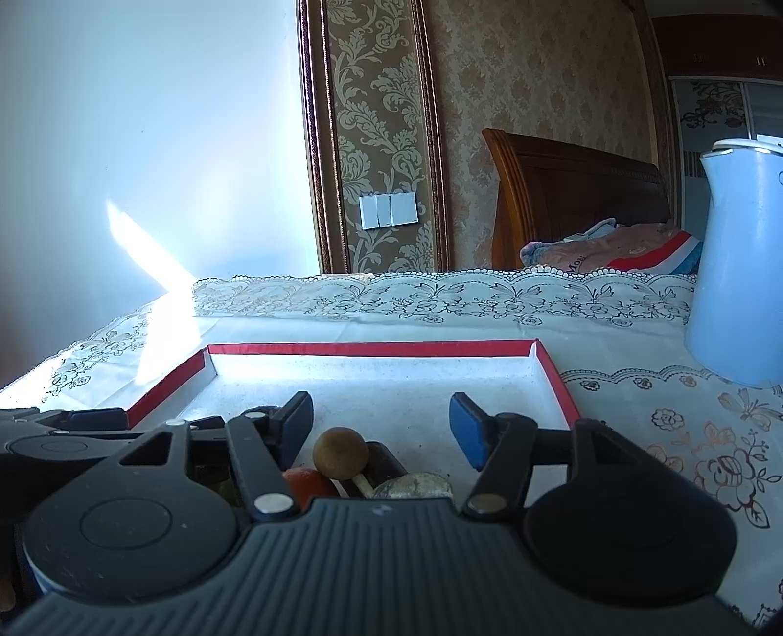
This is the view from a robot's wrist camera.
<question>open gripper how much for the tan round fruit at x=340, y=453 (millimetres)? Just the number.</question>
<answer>28</answer>
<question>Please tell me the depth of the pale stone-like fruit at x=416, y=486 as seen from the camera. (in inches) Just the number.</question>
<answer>6.4</answer>
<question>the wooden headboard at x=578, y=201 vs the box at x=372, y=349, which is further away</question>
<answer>wooden headboard</answer>
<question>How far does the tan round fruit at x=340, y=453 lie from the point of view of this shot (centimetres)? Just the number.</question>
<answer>16.9</answer>
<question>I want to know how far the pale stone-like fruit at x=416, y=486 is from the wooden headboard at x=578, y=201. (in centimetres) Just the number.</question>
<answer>147.3</answer>
